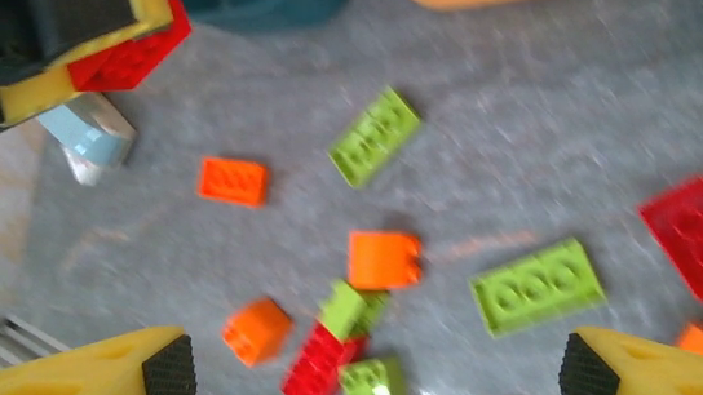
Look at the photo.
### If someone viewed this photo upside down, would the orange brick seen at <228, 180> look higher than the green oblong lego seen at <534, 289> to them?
No

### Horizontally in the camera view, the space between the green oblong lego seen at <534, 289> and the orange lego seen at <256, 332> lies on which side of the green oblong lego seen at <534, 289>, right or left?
Left

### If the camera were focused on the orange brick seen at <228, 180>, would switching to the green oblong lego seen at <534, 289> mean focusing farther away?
No

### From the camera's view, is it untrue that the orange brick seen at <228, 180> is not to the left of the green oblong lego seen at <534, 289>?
Yes

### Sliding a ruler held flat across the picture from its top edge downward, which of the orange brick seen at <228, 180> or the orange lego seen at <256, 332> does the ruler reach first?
The orange brick

